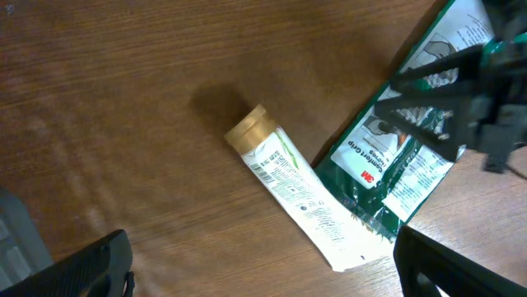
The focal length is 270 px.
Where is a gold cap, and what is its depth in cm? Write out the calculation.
Location: (257, 126)
Opposite edges: (233, 147), (269, 115)
Span in the image = √((269 - 233)² + (147 - 115)²) = 48 px
Real span ≈ 4.4 cm
Depth = focal length · real span / span in the image = 270 · 4.4 / 48 = 24.8 cm
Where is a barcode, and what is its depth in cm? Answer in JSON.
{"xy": [260, 172], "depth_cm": 25.3}
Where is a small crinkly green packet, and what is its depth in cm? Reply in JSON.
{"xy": [381, 172], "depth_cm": 30.5}
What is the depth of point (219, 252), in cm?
29.4
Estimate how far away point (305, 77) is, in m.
0.291
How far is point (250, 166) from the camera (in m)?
0.253
